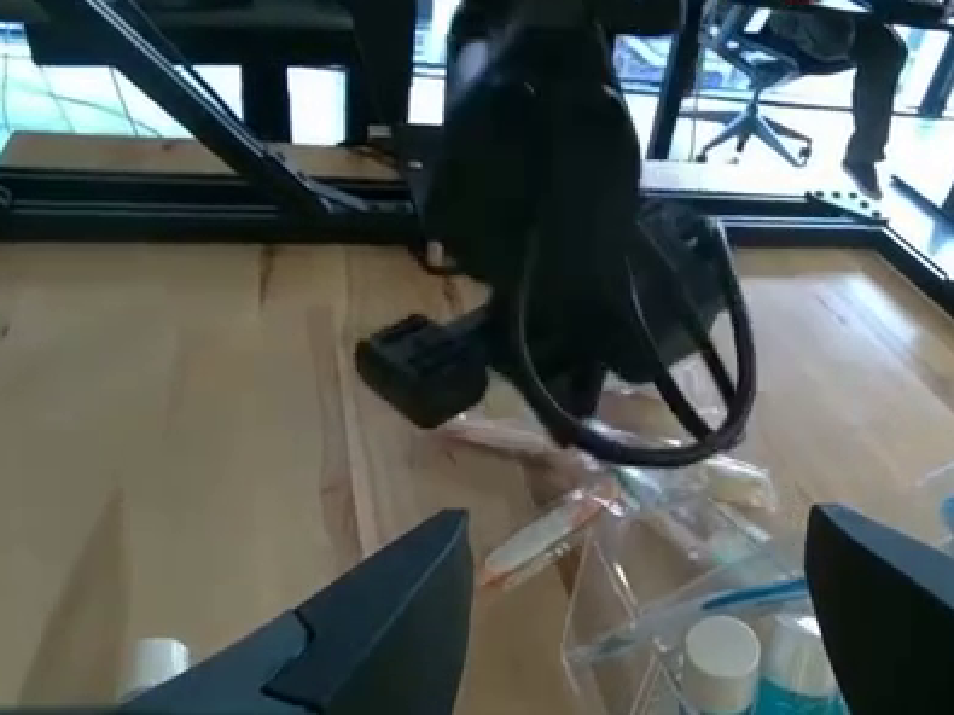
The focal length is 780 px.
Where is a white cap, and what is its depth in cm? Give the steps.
Location: (720, 677)
Opposite edges: (687, 666), (757, 666)
Span in pixels = 757 - 687 = 70 px
True span: about 2.1 cm
Distance = focal length * true span / span in pixels = 780 * 2.1 / 70 = 23.4 cm
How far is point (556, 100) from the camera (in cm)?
22.0
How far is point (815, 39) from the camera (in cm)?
283.8
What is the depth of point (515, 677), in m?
0.316
